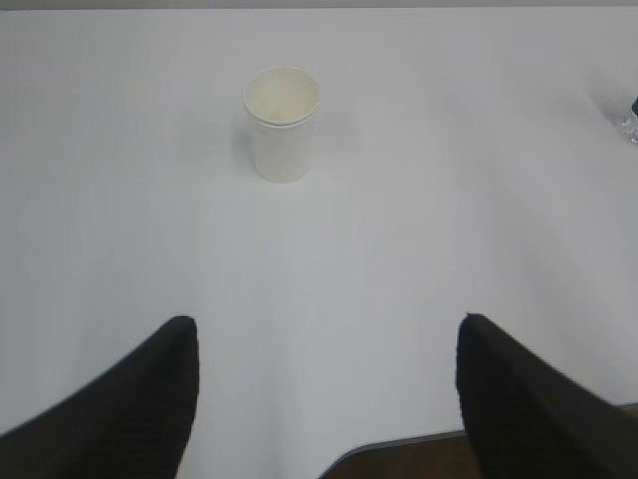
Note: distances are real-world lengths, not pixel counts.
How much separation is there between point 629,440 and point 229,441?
0.301 metres

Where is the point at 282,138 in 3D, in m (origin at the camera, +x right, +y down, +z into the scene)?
(-0.031, -0.072, 0.416)

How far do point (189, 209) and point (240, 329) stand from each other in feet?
0.428

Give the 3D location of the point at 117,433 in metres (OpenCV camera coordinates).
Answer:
(-0.031, 0.032, 0.076)

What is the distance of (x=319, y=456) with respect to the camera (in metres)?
0.325

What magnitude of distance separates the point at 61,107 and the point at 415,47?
423 millimetres

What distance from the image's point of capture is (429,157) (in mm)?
509

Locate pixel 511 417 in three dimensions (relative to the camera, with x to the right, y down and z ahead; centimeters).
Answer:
(3.4, 3.4, 8.7)

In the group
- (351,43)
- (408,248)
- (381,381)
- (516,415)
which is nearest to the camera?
(516,415)

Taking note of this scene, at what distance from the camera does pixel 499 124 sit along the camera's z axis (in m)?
0.549

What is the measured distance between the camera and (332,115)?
54.0 cm

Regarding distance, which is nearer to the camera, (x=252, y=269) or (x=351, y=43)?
(x=252, y=269)

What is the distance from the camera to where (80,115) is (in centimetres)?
51.2

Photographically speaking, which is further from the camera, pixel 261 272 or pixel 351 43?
pixel 351 43

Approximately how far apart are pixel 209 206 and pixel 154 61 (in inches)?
9.21

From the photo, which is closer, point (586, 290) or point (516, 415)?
point (516, 415)

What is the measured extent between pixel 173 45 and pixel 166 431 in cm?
58.6

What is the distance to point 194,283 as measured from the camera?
399mm

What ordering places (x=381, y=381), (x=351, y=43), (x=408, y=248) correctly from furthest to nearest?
(x=351, y=43), (x=408, y=248), (x=381, y=381)

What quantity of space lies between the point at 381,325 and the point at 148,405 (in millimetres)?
315

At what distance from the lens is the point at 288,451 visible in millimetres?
326

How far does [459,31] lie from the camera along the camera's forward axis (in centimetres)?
66.2

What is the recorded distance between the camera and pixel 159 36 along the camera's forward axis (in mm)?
609
